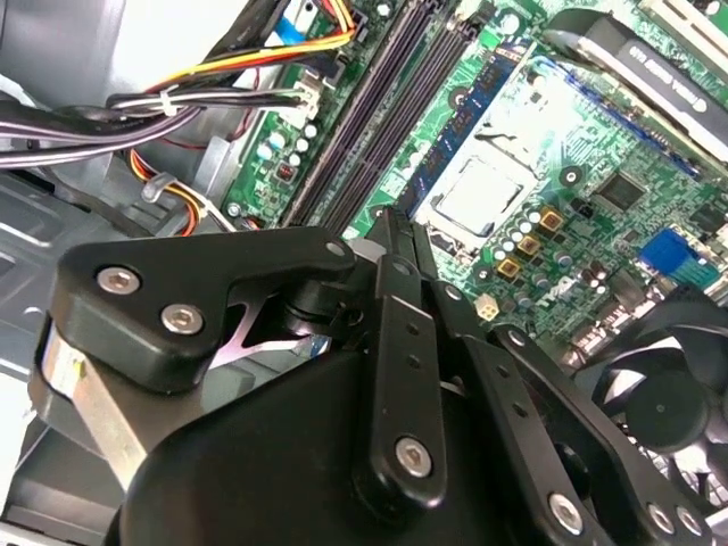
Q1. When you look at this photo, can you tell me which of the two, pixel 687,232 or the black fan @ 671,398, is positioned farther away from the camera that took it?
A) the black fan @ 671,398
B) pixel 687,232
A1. B)

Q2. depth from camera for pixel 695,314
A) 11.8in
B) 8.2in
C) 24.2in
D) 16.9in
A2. B)

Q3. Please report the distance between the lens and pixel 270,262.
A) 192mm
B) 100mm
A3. B)

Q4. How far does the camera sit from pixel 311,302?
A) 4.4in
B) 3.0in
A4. A)

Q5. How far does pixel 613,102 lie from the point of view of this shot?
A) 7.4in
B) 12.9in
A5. A)

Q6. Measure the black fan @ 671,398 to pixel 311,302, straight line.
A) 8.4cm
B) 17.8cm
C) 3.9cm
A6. B)

